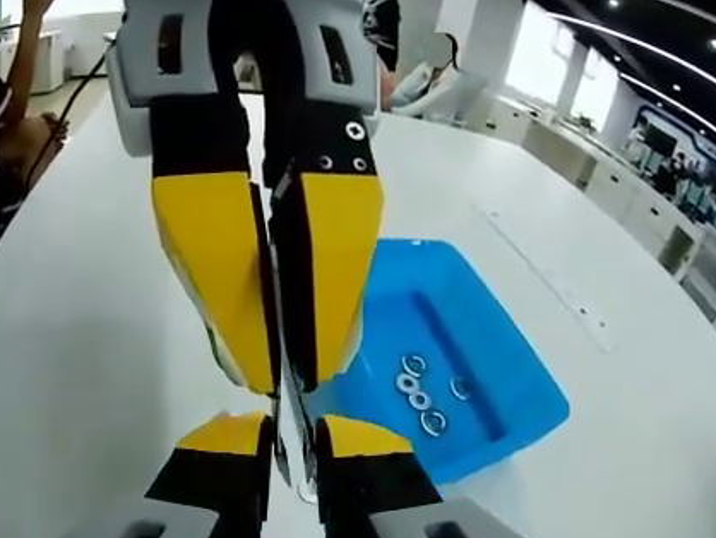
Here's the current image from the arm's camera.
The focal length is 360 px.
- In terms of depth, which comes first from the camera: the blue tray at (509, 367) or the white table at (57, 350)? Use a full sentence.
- Looking at the blue tray at (509, 367) and the white table at (57, 350), what sits nearer the lens is the white table.
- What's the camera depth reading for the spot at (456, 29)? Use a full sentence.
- The camera sees the spot at (456, 29) at a depth of 140.5 inches.
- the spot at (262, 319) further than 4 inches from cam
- Nope
